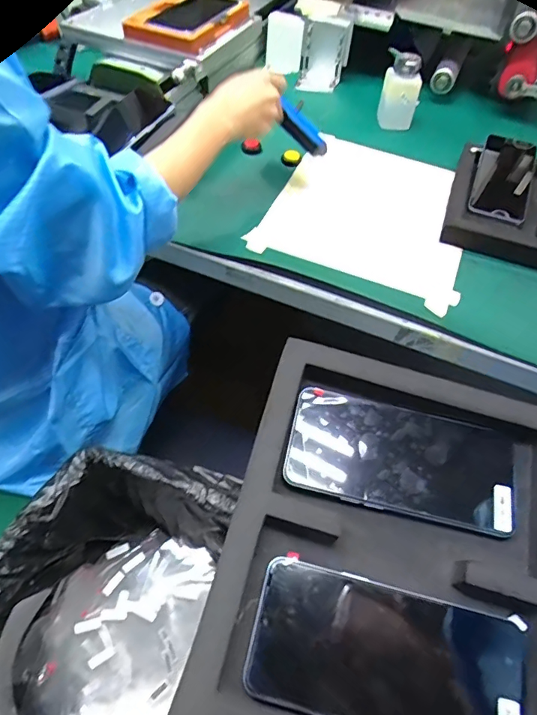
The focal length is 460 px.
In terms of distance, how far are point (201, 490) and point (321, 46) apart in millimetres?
892

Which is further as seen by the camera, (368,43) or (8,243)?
(368,43)

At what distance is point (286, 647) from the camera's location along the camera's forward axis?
27.6 cm

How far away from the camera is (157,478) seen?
0.53 meters

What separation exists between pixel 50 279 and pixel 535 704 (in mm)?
481

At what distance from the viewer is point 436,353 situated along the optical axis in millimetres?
555

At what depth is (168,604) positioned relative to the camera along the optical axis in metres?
0.62

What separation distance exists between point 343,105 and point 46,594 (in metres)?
0.94

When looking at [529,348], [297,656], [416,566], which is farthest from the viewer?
[529,348]

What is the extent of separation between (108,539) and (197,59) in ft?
2.26

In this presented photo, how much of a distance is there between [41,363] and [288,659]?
0.42 metres

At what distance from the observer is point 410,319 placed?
540 mm

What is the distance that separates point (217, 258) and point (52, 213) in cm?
25.1

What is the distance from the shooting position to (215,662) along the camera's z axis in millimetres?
261

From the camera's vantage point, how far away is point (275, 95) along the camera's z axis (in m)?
0.57

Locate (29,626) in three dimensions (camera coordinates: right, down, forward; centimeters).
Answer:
(-28.4, 32.0, 54.8)

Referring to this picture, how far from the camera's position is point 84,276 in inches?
17.14

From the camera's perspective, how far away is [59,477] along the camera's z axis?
0.53 meters

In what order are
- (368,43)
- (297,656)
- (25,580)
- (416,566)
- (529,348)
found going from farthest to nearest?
(368,43)
(529,348)
(25,580)
(416,566)
(297,656)

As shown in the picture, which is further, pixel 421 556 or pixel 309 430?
pixel 309 430

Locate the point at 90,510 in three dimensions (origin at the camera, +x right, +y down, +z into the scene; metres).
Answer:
(-0.217, 0.187, 0.563)

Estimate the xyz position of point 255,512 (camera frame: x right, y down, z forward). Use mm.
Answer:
(-9, 102, 303)

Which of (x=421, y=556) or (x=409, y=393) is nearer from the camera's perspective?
(x=421, y=556)
